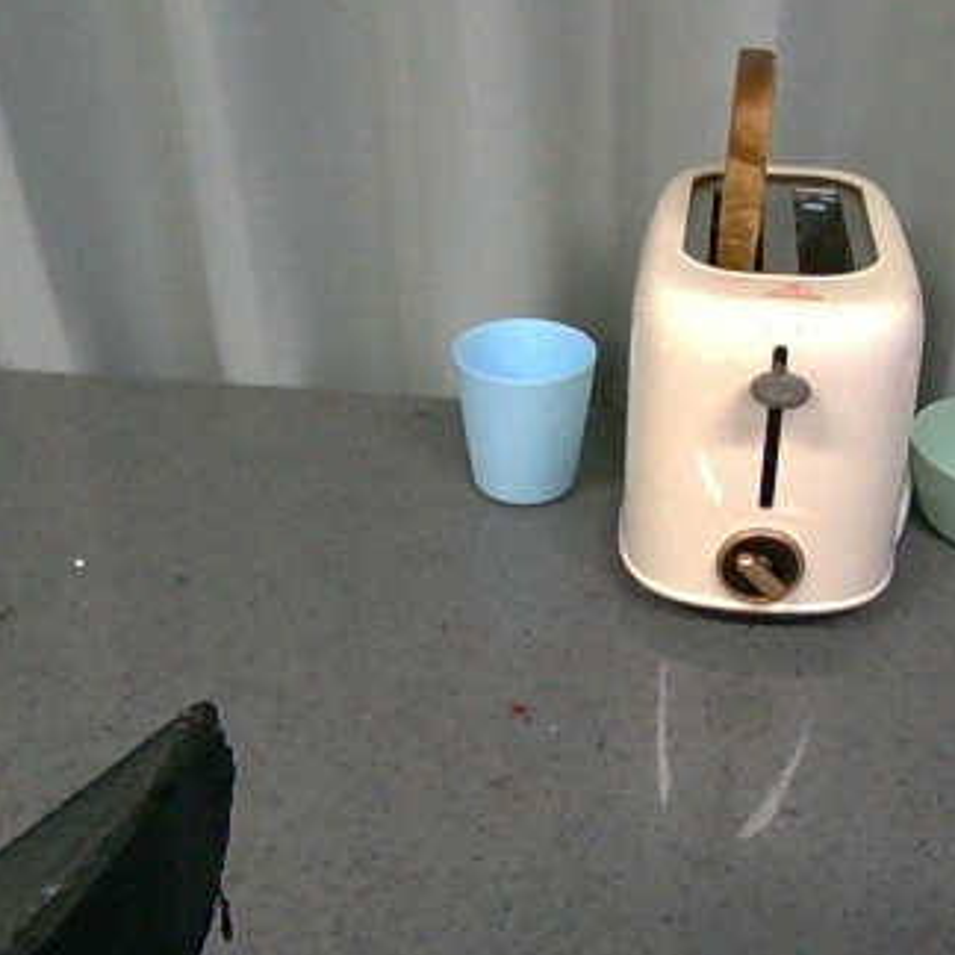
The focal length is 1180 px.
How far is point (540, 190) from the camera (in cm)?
69.7
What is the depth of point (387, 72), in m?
0.677
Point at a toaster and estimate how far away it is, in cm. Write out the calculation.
Location: (773, 378)
Edge pixels: (628, 379), (916, 400)
Size in pixels = √((916 - 628)² + (400 - 379)²) = 289 px
Real size ≈ 12.8 cm
Distance = focal length × real size / size in pixels = 1180 × 12.8 / 289 = 52.3 cm
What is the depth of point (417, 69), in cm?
66.5
